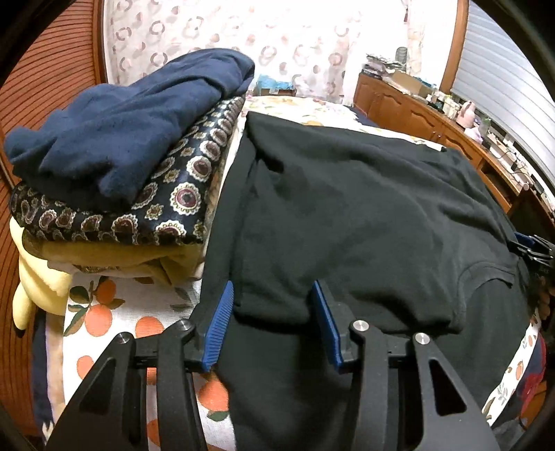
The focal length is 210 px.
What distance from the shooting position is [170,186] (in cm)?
8.6

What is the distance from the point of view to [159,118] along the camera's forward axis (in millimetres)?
90

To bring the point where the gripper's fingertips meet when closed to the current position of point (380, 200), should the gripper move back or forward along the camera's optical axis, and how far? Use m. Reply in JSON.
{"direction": "forward", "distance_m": 0.032}

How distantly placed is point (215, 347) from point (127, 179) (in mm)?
80

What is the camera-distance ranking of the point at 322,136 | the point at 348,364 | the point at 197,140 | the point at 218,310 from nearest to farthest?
1. the point at 348,364
2. the point at 218,310
3. the point at 197,140
4. the point at 322,136

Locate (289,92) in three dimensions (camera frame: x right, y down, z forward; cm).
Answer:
(13.8, -114.0, 147.1)

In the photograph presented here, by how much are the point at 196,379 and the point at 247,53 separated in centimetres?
199.0

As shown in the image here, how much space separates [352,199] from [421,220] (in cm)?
7.1

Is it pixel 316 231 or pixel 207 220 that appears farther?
pixel 316 231

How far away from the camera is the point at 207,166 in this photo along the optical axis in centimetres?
10.1

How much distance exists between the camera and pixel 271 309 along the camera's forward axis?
0.109 metres

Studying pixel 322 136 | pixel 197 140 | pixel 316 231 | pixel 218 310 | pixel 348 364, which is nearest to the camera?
pixel 348 364

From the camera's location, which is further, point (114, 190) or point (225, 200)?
point (225, 200)

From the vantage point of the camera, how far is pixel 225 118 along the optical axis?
0.140m

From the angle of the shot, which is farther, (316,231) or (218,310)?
(316,231)

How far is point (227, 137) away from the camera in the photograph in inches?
5.21

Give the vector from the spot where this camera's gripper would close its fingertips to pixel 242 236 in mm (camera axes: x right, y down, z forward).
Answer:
(-19, -32, 4)

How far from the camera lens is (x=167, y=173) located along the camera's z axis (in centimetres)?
9.0

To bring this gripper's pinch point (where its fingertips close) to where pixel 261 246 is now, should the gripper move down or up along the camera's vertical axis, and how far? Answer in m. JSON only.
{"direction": "up", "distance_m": 0.026}

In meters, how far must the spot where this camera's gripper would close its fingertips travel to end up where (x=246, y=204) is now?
0.060

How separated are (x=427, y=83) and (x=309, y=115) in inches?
52.32

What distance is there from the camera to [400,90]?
1.185m

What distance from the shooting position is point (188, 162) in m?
0.094

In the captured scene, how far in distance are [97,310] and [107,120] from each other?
0.386 feet

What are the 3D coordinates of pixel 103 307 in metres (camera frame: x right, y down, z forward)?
(-0.112, 0.049, 0.102)

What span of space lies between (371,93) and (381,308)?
7.000 ft

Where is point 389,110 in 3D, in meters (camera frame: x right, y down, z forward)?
(0.984, -1.023, 1.382)
